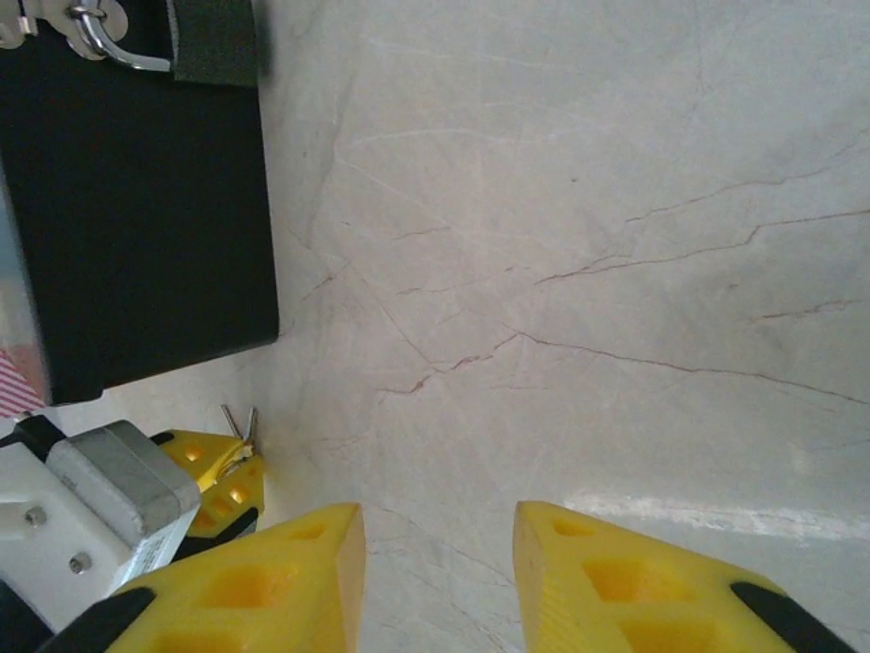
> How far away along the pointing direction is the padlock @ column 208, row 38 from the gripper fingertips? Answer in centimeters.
13.0 centimeters forward.
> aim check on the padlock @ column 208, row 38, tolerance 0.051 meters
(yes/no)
No
